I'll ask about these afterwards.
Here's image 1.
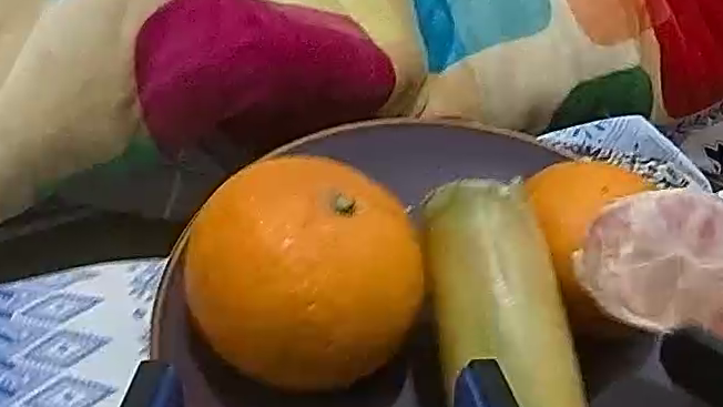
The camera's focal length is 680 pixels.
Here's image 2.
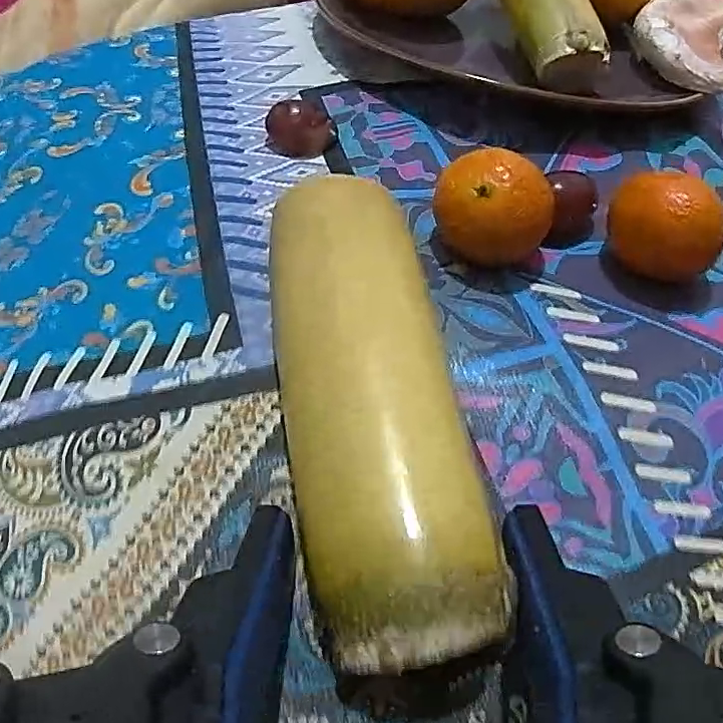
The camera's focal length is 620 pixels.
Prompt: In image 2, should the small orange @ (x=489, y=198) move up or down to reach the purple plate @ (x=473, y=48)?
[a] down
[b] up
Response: b

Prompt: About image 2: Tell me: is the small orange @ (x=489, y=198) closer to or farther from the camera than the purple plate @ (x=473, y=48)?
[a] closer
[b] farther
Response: a

